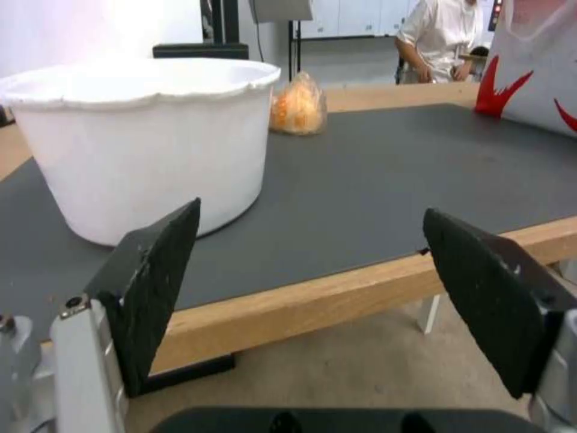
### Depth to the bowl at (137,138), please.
Roughly 0.185 m

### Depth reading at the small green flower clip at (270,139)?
This image doesn't seem to have a small green flower clip in it.

